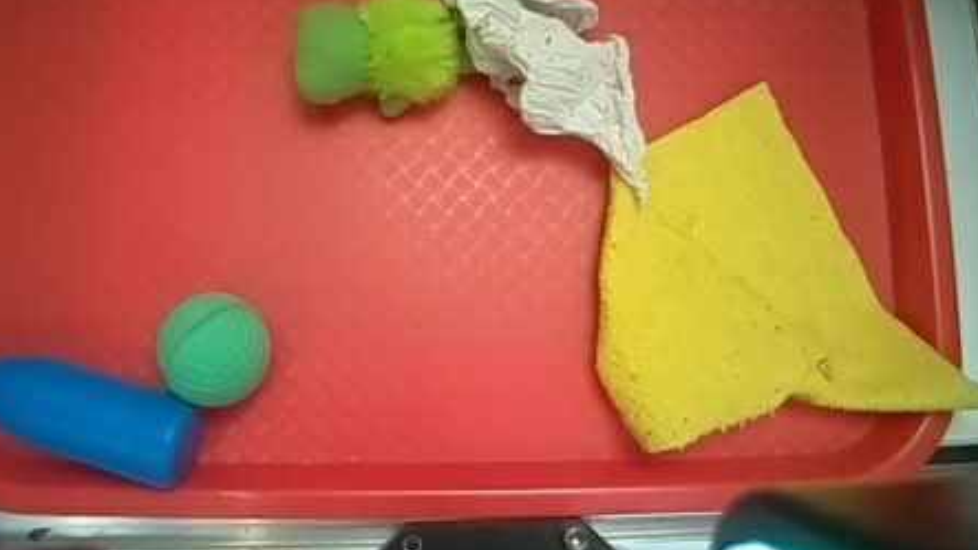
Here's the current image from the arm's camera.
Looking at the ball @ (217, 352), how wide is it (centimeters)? Somewhere near 3.8 cm.
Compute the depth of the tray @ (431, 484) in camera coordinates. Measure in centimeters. Maybe 27.3 cm.
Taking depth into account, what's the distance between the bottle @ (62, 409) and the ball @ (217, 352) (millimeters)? Approximately 58 mm.
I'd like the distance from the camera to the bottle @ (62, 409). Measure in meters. Around 0.248 m.
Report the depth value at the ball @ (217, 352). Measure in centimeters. Looks like 24.9 cm.
